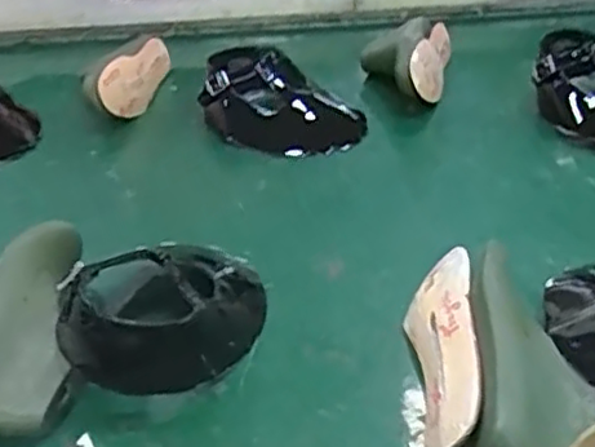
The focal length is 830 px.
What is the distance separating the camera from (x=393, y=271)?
24.15 inches

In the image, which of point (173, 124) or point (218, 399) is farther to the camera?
point (173, 124)

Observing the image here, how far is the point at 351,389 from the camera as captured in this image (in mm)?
525

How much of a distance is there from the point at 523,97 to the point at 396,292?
1.086 feet

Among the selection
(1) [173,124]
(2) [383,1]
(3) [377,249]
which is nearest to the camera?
(3) [377,249]

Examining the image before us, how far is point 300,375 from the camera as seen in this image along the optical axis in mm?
537

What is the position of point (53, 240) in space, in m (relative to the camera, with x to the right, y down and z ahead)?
(-0.177, 0.013, 0.598)

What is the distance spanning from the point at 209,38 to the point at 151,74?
15.8 centimetres

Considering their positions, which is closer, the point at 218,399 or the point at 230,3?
the point at 218,399

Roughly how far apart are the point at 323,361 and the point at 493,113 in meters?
0.365

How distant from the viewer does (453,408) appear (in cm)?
46.9

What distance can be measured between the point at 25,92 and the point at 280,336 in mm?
778

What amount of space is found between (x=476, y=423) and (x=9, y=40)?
88.5 cm

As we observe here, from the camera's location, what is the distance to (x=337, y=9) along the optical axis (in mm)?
1050

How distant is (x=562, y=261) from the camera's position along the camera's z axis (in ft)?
2.016

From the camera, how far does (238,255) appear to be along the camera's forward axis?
642 mm

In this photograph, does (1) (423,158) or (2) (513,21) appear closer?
(1) (423,158)

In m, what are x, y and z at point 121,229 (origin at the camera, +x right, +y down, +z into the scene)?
(-0.152, 0.005, 0.716)

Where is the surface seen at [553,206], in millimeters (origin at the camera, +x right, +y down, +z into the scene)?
(205, -14, 673)

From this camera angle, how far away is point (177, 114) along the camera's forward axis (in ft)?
3.007

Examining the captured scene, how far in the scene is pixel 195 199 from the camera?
0.737 meters

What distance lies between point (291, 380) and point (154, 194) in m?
0.289

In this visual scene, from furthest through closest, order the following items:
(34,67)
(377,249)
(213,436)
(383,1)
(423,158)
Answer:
1. (34,67)
2. (383,1)
3. (423,158)
4. (377,249)
5. (213,436)
